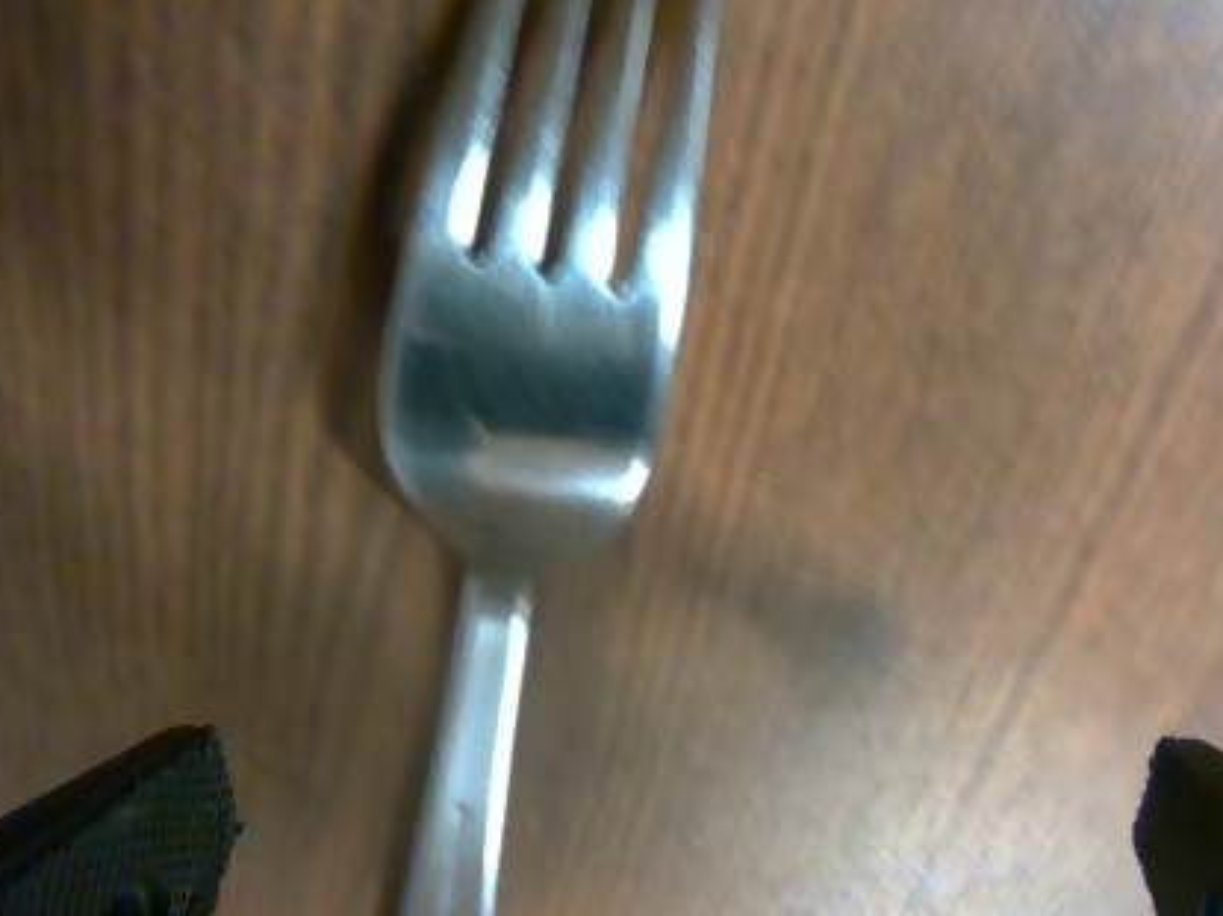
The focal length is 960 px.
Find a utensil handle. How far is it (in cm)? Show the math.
Location: (446, 914)
Edge pixels: (430, 765), (508, 781)
Size in pixels = sqrt((508 - 430)^2 + (781 - 765)^2) = 80 px
Physical size: about 1.2 cm
Depth = focal length * physical size / size in pixels = 960 * 1.2 / 80 = 14.4 cm
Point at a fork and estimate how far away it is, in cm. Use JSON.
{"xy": [531, 340], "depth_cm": 9.3}
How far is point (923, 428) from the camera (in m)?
0.110
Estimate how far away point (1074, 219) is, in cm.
9.8
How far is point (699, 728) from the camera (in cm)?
13.3
